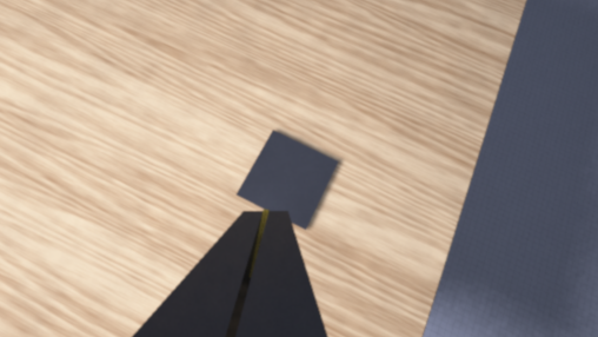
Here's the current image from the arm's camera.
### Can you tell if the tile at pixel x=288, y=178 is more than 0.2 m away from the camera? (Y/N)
Y

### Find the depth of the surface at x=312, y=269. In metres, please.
0.39

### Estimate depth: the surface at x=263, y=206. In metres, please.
0.40

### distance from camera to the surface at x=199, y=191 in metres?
0.41

